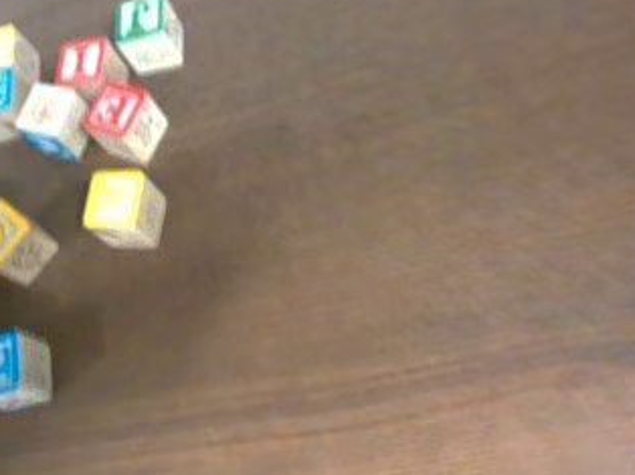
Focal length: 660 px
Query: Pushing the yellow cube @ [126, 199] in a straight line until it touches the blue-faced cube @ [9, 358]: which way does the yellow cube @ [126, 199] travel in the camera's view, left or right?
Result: left
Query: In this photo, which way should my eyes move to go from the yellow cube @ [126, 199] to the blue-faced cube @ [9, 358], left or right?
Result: left
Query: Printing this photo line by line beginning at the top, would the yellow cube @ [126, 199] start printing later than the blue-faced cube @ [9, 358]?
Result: no
